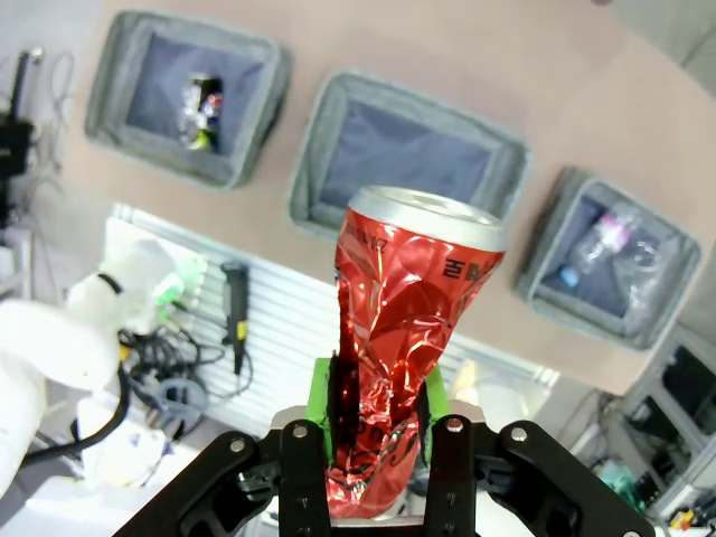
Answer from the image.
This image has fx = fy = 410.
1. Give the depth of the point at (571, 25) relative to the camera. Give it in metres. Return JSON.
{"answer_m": 0.478}
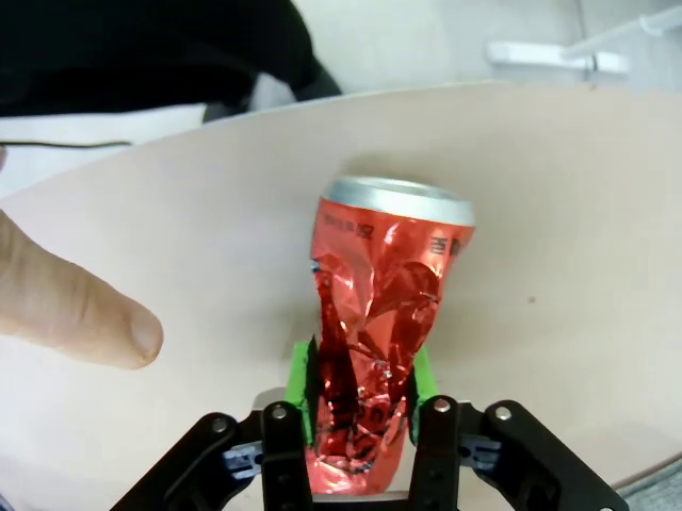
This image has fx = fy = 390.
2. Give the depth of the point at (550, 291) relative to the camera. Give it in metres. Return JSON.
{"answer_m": 0.160}
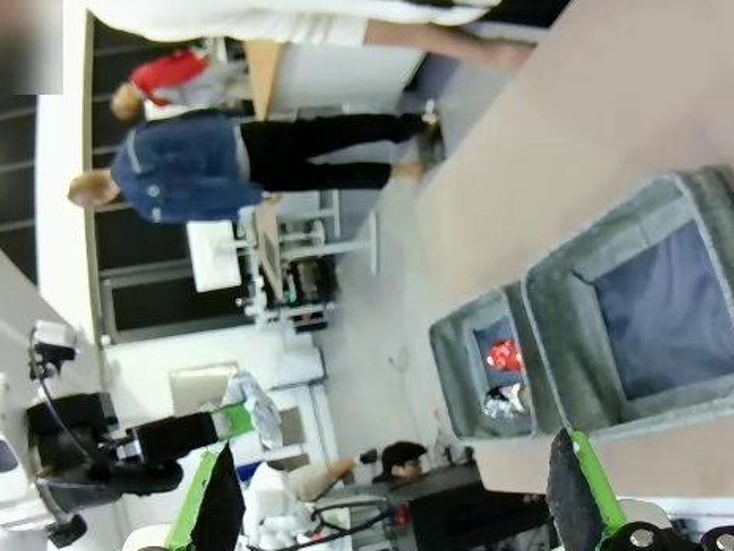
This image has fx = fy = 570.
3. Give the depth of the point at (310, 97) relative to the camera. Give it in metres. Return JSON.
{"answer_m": 2.953}
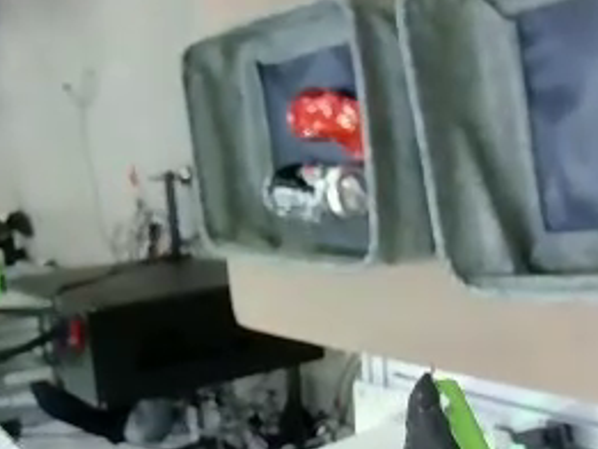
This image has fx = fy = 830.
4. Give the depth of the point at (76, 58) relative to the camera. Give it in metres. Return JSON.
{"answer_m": 3.903}
